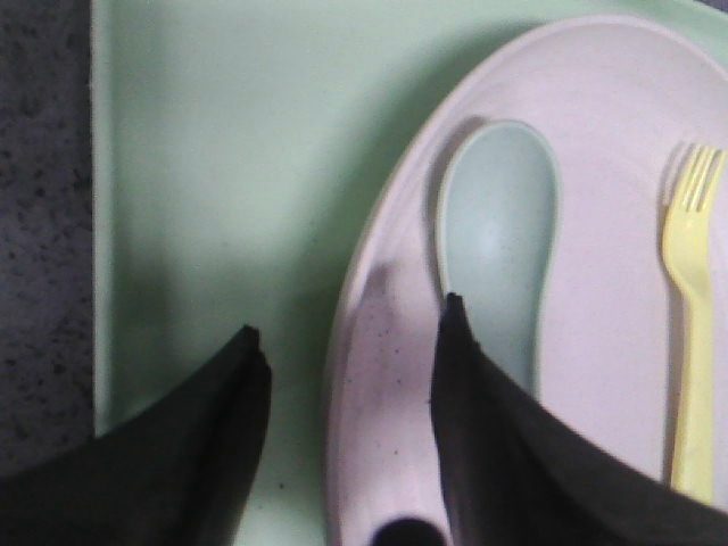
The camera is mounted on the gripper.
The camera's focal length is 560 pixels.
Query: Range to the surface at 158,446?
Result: Along the camera's viewing axis, the surface at 158,446 is 76 mm out.
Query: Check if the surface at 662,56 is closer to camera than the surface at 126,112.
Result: No.
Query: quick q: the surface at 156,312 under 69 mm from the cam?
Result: No.
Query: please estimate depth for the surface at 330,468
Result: The surface at 330,468 sits 126 mm from the camera.
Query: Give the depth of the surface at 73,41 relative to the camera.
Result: The range from the camera to the surface at 73,41 is 116 mm.
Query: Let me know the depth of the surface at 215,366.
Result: The distance from the camera to the surface at 215,366 comes out to 99 mm.
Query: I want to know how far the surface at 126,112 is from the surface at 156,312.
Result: From the surface at 126,112 to the surface at 156,312 it is 42 mm.
